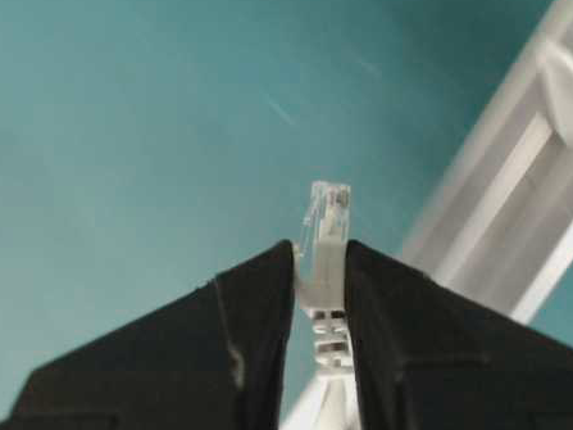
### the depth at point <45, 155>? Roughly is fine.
Close to 10 inches.

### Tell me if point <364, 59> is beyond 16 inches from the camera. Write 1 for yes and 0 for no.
0

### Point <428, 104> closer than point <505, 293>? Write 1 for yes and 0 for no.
0

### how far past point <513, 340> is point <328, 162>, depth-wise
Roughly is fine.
Point <328, 162> is farther by 5 inches.

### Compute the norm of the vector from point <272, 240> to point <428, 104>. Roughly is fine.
It's about 2 inches.

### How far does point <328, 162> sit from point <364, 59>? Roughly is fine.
Close to 1 inch.

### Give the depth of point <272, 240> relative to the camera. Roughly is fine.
That's 9 inches.

